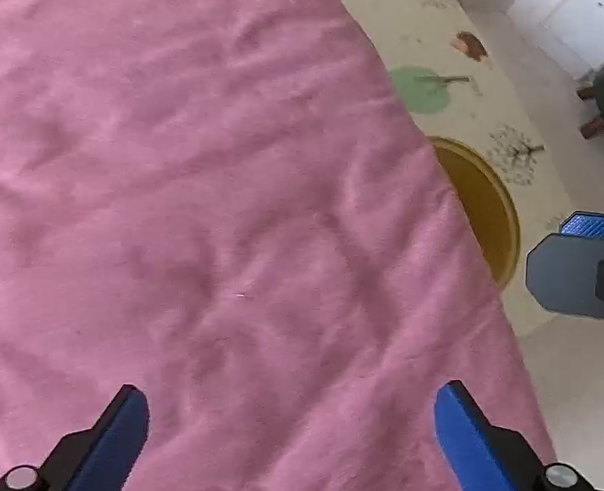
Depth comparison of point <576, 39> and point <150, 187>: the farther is point <576, 39>.
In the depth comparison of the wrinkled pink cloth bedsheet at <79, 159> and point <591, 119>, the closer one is the wrinkled pink cloth bedsheet at <79, 159>.
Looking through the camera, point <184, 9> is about 331mm away.
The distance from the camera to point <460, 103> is 1073mm.
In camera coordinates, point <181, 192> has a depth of 281mm.
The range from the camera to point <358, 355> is 278mm.
